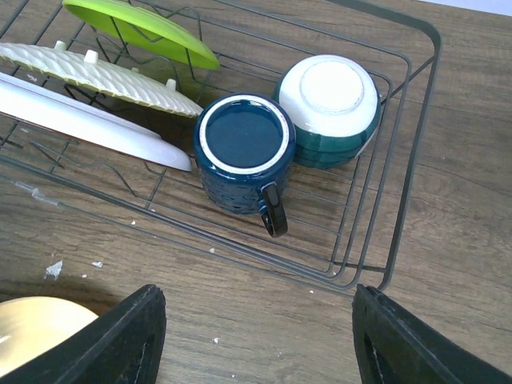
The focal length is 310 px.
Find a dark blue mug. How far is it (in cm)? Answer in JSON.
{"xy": [244, 134], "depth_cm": 24.8}
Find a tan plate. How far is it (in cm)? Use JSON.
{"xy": [86, 71], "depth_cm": 21.0}
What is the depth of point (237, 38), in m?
0.40
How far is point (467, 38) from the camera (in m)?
0.41
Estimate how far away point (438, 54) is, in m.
0.27
